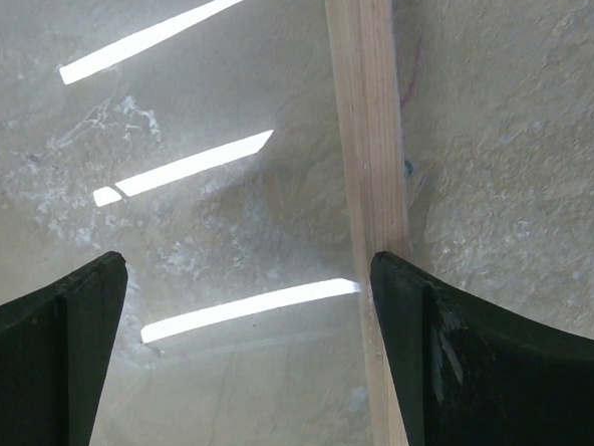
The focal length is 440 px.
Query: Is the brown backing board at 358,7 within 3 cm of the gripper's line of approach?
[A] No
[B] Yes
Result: A
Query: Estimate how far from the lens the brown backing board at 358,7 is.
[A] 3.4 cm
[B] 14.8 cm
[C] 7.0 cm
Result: B
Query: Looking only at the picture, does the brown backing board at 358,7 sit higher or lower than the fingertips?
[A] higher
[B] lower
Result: A
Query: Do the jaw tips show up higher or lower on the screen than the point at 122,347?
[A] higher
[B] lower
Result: A
